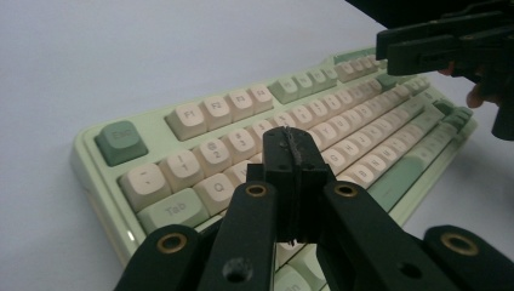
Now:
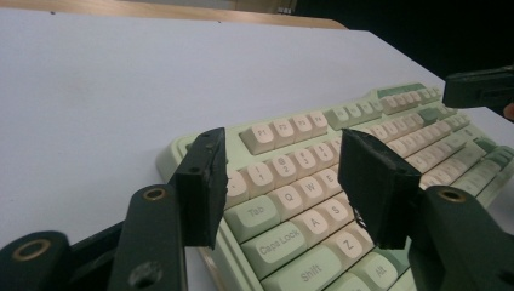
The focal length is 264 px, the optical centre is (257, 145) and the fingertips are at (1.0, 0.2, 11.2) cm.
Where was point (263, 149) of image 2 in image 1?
[193, 133]
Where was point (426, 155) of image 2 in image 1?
[381, 124]
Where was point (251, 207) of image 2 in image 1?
[169, 205]
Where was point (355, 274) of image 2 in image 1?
[292, 269]
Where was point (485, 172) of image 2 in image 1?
[442, 136]
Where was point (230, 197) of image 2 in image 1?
[143, 195]
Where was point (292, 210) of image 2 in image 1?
[222, 202]
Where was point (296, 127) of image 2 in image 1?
[233, 105]
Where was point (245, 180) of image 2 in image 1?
[164, 173]
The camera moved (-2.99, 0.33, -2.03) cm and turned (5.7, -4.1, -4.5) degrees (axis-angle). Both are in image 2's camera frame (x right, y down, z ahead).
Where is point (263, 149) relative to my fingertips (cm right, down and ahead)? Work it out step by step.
In image 1: (193, 133)
Lens distortion: small
Without the rotation = (193, 133) rotated by (-5.7, 4.1, 4.5) degrees = (213, 155)
Shift in x = 213 - 263 = -50 px
Pixels from centre = 213 - 257 = -44 px
Depth = (focal length × move right - pixels from centre × move ahead) / shift = (264 × (-2.99) - (-44) × (-2.03)) / (-50) = (-789.36 - 89.32) / (-50) = -878.68 / (-50) = 17.6 cm
Right of the camera = (x - centre x) × depth / focal length = (263 - 257) × 17.6 / 264 = 0.4 cm
Down from the camera = (y - centre y) × depth / focal length = (149 - 145) × 17.6 / 264 = 0.3 cm
Offset = (right, down, depth) - fingertips = (0.4, 0.3, 17.6) - (1.0, 0.2, 11.2) = (-0.6, 0.1, 6.4) cm
Between the fingers? no
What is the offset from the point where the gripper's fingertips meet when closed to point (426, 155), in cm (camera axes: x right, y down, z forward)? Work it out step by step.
In image 1: (381, 124)
Lens distortion: small
Without the rotation = (381, 124) rotated by (-5.7, 4.1, 4.5) degrees = (405, 161)
Shift in x = 405 - 426 = -21 px
Pixels from centre = 405 - 257 = 148 px
Depth = (focal length × move right - pixels from centre × move ahead) / shift = (264 × (-2.99) - 148 × (-2.03)) / (-21) = (-789.36 - (-300.44)) / (-21) = -488.92 / (-21) = 23.3 cm
Right of the camera ≈ 15.1 cm
Down from the camera ≈ 0.9 cm
Offset = (right, down, depth) - fingertips = (15.1, 0.9, 23.3) - (1.0, 0.2, 11.2) = (14.1, 0.7, 12.1) cm
Between the fingers? no
